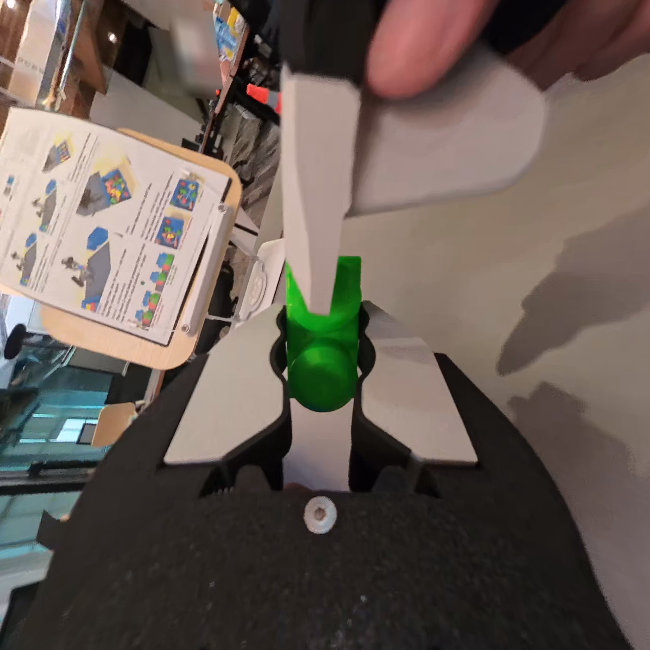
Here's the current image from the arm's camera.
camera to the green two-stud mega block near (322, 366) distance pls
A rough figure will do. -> The camera is 10 cm from the green two-stud mega block near (322, 366).
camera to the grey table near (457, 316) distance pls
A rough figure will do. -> The camera is 21 cm from the grey table near (457, 316).
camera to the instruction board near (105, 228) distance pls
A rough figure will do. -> The camera is 42 cm from the instruction board near (105, 228).
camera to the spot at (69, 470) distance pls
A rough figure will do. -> The camera is 85 cm from the spot at (69, 470).
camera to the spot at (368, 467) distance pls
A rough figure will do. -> The camera is 24 cm from the spot at (368, 467).
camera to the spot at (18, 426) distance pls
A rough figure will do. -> The camera is 488 cm from the spot at (18, 426).
